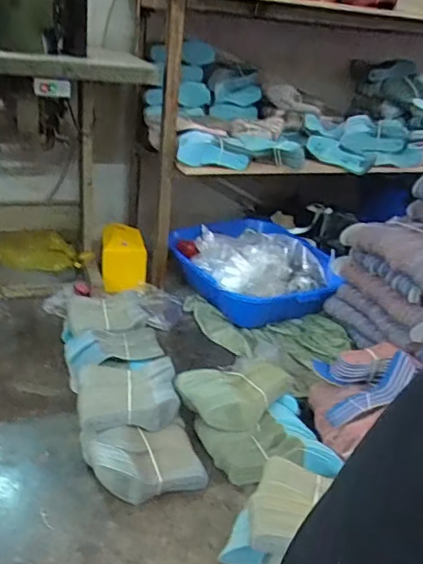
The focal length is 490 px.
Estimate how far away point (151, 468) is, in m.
1.06
